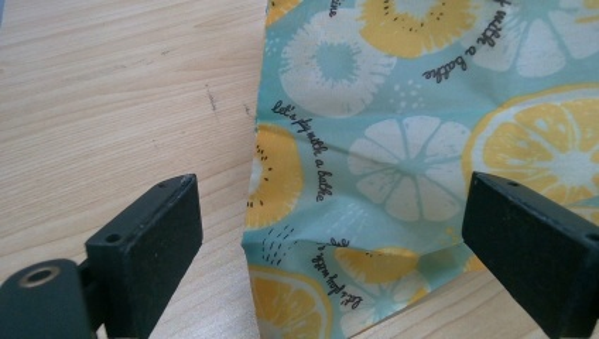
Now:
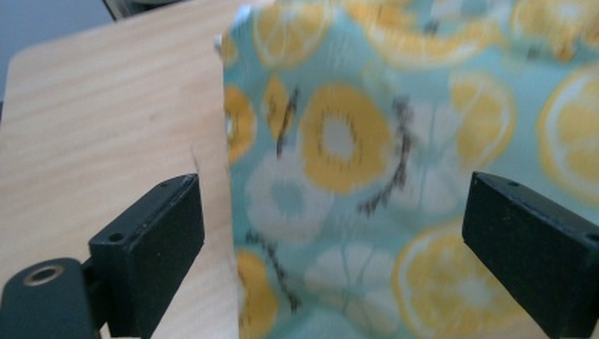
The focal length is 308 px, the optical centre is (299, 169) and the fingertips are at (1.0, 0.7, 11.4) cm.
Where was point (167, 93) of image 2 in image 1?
[180, 30]
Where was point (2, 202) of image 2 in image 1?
out of view
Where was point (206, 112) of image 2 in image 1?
[224, 51]
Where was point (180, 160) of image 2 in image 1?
[193, 95]
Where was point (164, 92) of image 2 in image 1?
[178, 29]
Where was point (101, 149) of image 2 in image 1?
[106, 80]
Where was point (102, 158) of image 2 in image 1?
[107, 90]
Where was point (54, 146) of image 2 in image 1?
[54, 76]
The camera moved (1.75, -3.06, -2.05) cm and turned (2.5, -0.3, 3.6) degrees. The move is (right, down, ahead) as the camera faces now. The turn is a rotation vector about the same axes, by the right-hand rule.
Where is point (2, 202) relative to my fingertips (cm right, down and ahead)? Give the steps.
In image 1: out of view, so can't triangulate
Depth: about 22.9 cm
Right of the camera: about -22.4 cm
Down from the camera: about 2.5 cm
From the fingertips = (right, down, depth) - fingertips = (-22.4, 2.5, 22.9) - (1.0, 0.7, 11.4) = (-23.4, 1.8, 11.5) cm
Between the fingers? no
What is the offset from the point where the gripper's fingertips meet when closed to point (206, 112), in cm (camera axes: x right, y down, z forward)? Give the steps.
In image 1: (224, 51)
Lens distortion: small
Without the rotation = (224, 51) rotated by (-2.5, 0.3, -3.6) degrees = (220, 71)
Shift in y = 71 - 112 = -41 px
Pixels from centre = 71 - 169 = -98 px
Depth = (focal length * move down - pixels from centre * move ahead) / shift = (308 * (-3.06) - (-98) * (-2.05)) / (-41) = (-942.48 - 200.9) / (-41) = -1143.38 / (-41) = 27.9 cm
Right of the camera = (x - centre x) * depth / focal length = (206 - 299) * 27.9 / 308 = -8.4 cm
Down from the camera = (y - centre y) * depth / focal length = (112 - 169) * 27.9 / 308 = -5.2 cm
From the fingertips = (right, down, depth) - fingertips = (-8.4, -5.2, 27.9) - (1.0, 0.7, 11.4) = (-9.4, -5.9, 16.5) cm
Between the fingers? no
